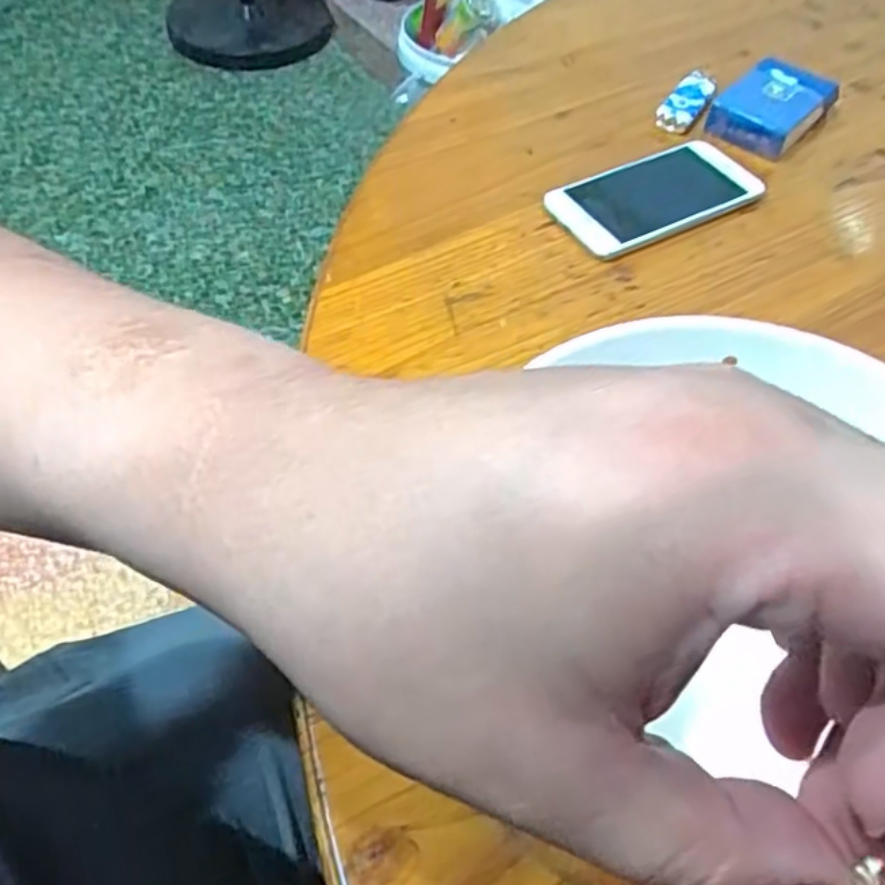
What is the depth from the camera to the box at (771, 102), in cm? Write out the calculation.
Opposite edges: (704, 129), (838, 86)
Physical size across the view ≈ 9.7 cm
Size in the image = √((838 - 704)² + (129 - 86)²) = 141 px
Focal length ≈ 820 px
Distance from the camera = focal length · physical size / size in the image = 820 · 9.7 / 141 = 56.4 cm
